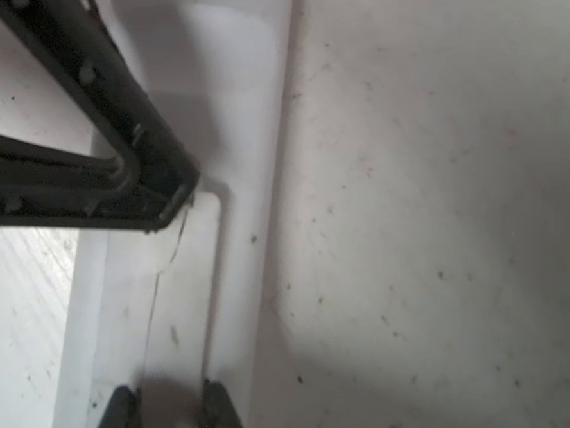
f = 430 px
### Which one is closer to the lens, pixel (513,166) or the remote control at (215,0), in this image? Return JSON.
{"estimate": "remote control at (215,0)"}

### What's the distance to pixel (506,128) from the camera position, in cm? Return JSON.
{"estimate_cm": 12.8}

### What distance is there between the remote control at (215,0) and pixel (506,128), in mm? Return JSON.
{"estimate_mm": 81}

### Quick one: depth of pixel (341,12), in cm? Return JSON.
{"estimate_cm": 12.3}

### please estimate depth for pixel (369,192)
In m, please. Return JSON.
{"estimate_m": 0.125}

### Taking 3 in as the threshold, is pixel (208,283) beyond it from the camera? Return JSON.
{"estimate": true}

